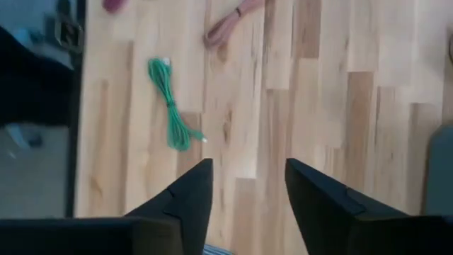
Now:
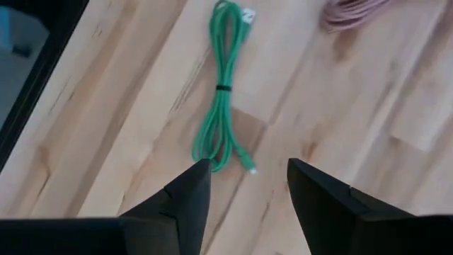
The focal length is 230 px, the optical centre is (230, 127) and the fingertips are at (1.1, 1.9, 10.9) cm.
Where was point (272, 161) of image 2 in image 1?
[213, 130]
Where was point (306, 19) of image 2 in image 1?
[196, 48]
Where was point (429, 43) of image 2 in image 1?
[265, 32]
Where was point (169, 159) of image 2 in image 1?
[159, 153]
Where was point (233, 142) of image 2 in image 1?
[187, 130]
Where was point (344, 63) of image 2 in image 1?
[227, 62]
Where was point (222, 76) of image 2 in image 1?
[167, 98]
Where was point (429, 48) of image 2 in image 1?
[266, 35]
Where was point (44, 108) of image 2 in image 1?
[84, 156]
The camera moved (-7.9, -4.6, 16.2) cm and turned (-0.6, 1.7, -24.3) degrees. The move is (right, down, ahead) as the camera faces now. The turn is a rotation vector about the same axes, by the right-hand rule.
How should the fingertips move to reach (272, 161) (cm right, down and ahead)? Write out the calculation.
Same point in image 1: (213, 130)
Lens distortion: small
With the camera's turn undone = (213, 130) rotated by (0.6, -1.7, 24.3) degrees = (207, 119)
Parallax in x = 207 - 272 = -65 px
Pixels from centre = 207 - 230 = -23 px
Depth = (focal length × move right - pixels from centre × move ahead) / parallax = (230 × (-7.9) - (-23) × 16.2) / (-65) = (-1817 - (-372.6)) / (-65) = -1444.4 / (-65) = 22.2 cm
Right of the camera = (x - centre x) × depth / focal length = (272 - 230) × 22.2 / 230 = 4.1 cm
Down from the camera = (y - centre y) × depth / focal length = (161 - 127) × 22.2 / 230 = 3.3 cm
Offset = (right, down, depth) - fingertips = (4.1, 3.3, 22.2) - (1.1, 1.9, 10.9) = (3.0, 1.4, 11.3) cm
If I closed now, would that point be between the fingertips? no
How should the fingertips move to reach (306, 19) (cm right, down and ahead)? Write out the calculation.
Same point in image 1: (196, 48)
Lens distortion: small
With the camera's turn undone = (196, 48) rotated by (0.6, -1.7, 24.3) degrees = (225, 37)
Parallax in x = 225 - 306 = -81 px
Pixels from centre = 225 - 230 = -5 px
Depth = (focal length × move right - pixels from centre × move ahead) / parallax = (230 × (-7.9) - (-5) × 16.2) / (-81) = (-1817 - (-81)) / (-81) = -1736 / (-81) = 21.4 cm
Right of the camera = (x - centre x) × depth / focal length = (306 - 230) × 21.4 / 230 = 7.1 cm
Down from the camera = (y - centre y) × depth / focal length = (19 - 127) × 21.4 / 230 = -10.0 cm
Offset = (right, down, depth) - fingertips = (7.1, -10.0, 21.4) - (1.1, 1.9, 10.9) = (6.0, -11.9, 10.5) cm
If I closed now, would that point be between the fingertips? no
